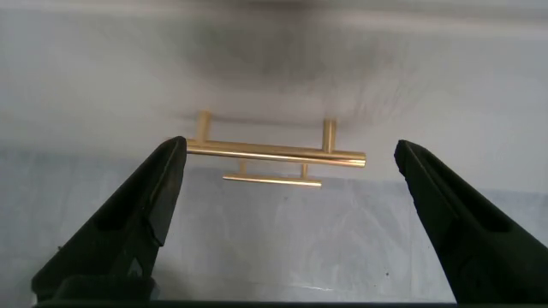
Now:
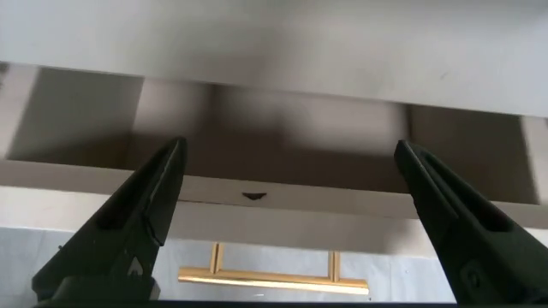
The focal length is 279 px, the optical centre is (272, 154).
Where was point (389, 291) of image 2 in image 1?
[409, 266]
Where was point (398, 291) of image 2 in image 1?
[419, 267]
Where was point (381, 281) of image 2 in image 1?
[400, 252]
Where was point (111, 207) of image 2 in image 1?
on the gripper
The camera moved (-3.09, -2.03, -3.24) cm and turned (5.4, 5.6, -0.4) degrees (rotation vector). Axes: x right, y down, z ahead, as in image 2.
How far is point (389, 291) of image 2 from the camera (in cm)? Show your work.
Match in image 1: (409, 266)
Lens distortion: small
Without the rotation = (409, 266) rotated by (-5.4, -5.6, 0.4) degrees = (381, 293)
Parallax in x = 381 − 389 = -8 px, too small to triangulate
Depth by eye ≈ 60.5 cm
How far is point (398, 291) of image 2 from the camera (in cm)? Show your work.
Match in image 1: (419, 267)
Lens distortion: small
Without the rotation = (419, 267) rotated by (-5.4, -5.6, 0.4) degrees = (390, 294)
Parallax in x = 390 − 398 = -8 px, too small to triangulate
Depth by eye ≈ 60.5 cm
